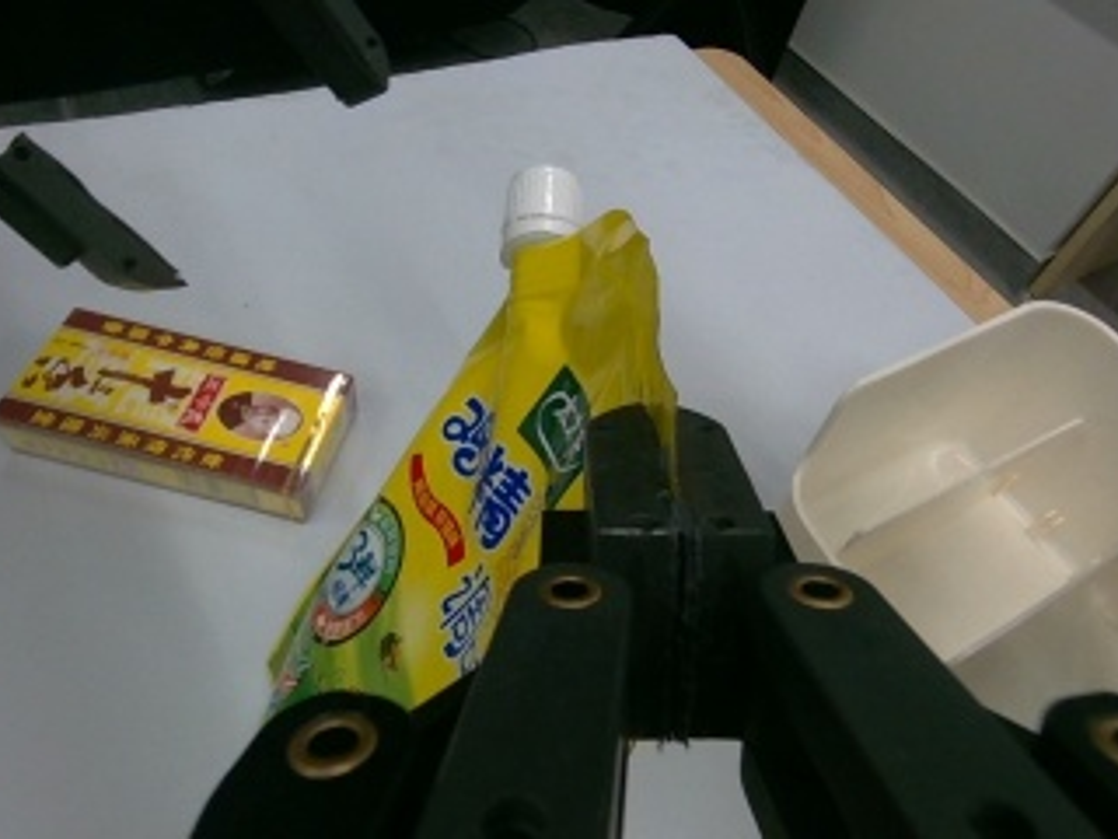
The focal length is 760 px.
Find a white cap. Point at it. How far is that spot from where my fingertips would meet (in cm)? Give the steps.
Where the fingertips would meet: pixel (641, 476), depth ≈ 11.2 cm
White cap: pixel (543, 197), depth ≈ 18.2 cm
Forward = object depth - fingertip depth = 18.2 - 11.2 = 7.0 cm
Right of the fingertips ≈ -1.8 cm
Down from the fingertips ≈ -6.2 cm
Distance = √(forward² + right² + down²) = √(7.0² + (-1.8)² + (-6.2)²) = 9.5 cm
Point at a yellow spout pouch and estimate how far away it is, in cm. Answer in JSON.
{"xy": [386, 637], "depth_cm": 18.3}
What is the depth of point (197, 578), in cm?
27.7
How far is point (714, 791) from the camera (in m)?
0.261
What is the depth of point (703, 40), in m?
1.457
